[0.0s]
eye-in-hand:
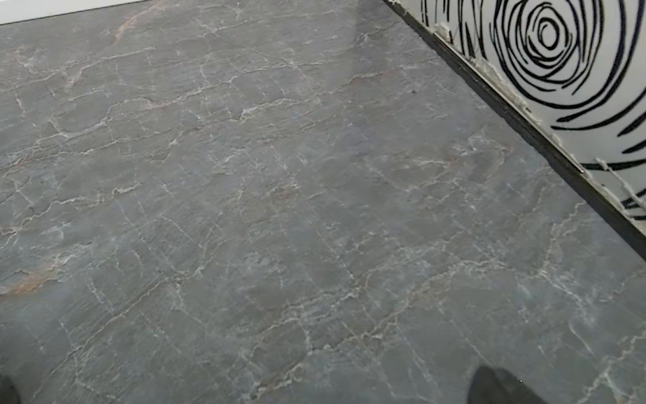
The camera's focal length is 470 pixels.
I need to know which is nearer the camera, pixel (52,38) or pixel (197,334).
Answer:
pixel (197,334)
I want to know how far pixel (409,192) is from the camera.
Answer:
approximately 270 millimetres
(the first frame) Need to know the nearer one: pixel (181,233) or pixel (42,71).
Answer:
pixel (181,233)
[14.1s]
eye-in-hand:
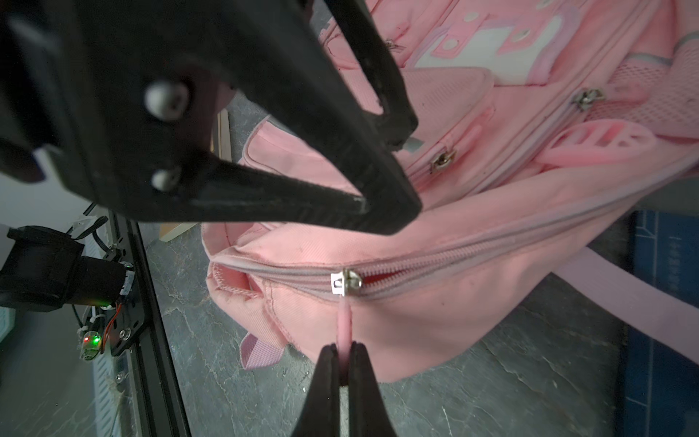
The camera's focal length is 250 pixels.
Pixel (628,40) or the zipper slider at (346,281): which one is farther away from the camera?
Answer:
pixel (628,40)
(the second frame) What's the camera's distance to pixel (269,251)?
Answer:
approximately 122 millimetres
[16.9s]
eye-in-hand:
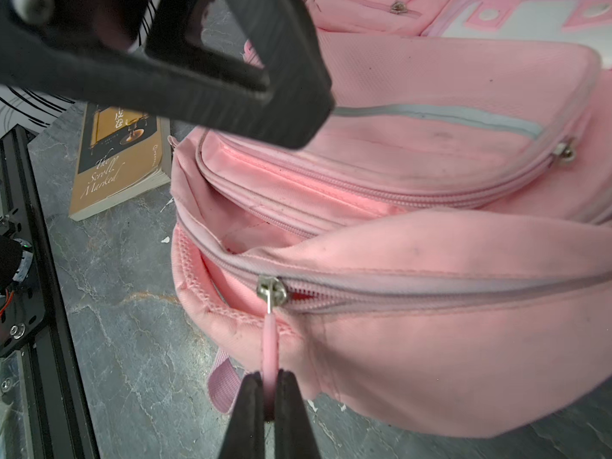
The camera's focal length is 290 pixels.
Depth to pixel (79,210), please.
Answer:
approximately 324 millimetres
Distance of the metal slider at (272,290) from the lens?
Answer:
approximately 101 millimetres
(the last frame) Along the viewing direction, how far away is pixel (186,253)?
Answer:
approximately 130 millimetres
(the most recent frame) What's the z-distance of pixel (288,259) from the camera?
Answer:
approximately 109 millimetres
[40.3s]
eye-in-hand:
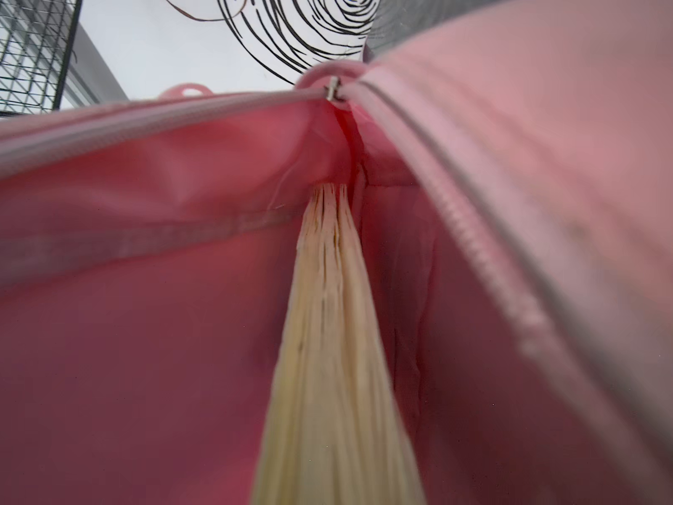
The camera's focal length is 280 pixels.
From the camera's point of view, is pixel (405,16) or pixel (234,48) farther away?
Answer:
pixel (234,48)
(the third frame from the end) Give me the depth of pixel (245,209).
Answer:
approximately 67 millimetres
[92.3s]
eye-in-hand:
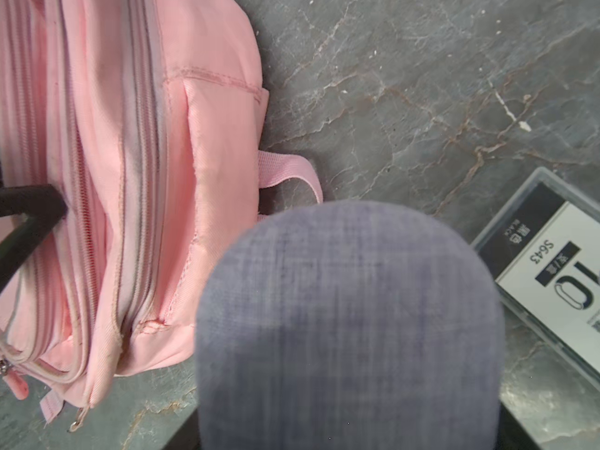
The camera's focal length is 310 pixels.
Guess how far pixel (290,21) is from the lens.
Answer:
approximately 211 millimetres
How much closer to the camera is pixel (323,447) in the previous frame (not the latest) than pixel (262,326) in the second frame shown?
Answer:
77 millimetres
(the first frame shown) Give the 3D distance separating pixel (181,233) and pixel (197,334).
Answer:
approximately 53 millimetres
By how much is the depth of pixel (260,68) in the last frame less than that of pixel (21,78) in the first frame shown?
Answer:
109 millimetres
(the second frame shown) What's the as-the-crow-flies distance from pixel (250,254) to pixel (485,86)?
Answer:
approximately 173 millimetres
